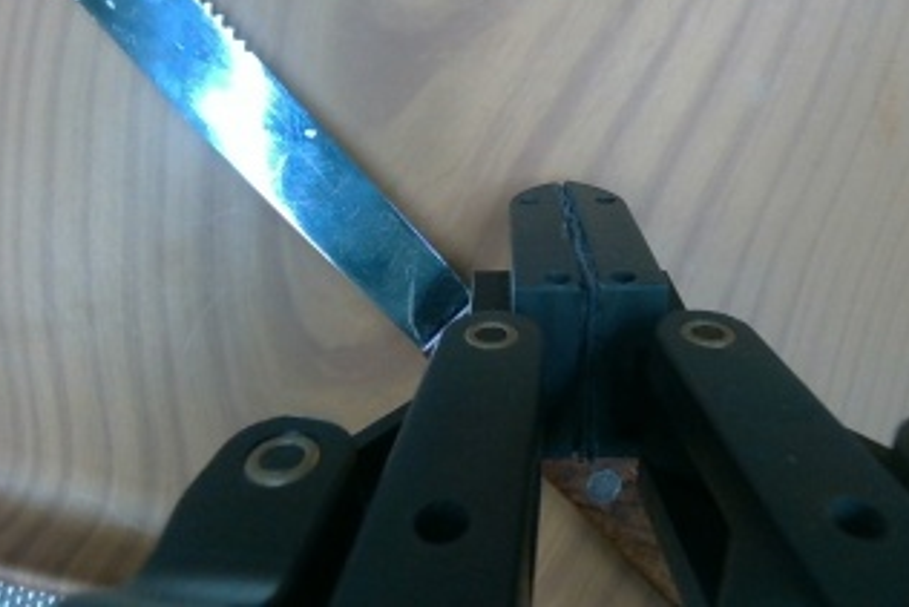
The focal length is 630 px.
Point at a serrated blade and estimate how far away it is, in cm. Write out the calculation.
Pixel: (251, 133)
Edge pixels: (207, 141), (274, 79)
Apparent size = sqrt((274 - 207)**2 + (141 - 79)**2) = 91 px
Real size ~ 1.5 cm
Depth = focal length * real size / apparent size = 630 * 1.5 / 91 = 10.4 cm
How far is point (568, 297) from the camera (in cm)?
7.8
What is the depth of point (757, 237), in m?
0.11
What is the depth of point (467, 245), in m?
0.11
